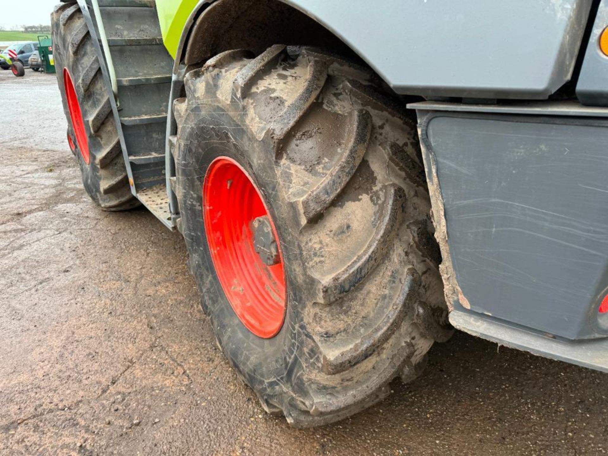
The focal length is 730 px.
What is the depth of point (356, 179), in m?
2.393
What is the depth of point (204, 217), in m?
3.322
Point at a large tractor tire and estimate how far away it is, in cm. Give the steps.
Position in the image: (307, 228)
Edge pixels: (261, 54), (356, 410)
Span in the image = sqrt((356 - 261)^2 + (410 - 54)^2) = 368 px
Physical span ≈ 127.7 cm
Depth = focal length * physical span / span in the image = 730 * 127.7 / 368 = 253.3 cm
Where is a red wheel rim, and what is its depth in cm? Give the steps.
Position in the image: (240, 249)
Edge pixels: (217, 158), (267, 338)
Span in the image = sqrt((267 - 217)^2 + (338 - 158)^2) = 187 px
Physical span ≈ 86.2 cm
Depth = focal length * physical span / span in the image = 730 * 86.2 / 187 = 336.5 cm
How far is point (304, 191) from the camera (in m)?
2.417
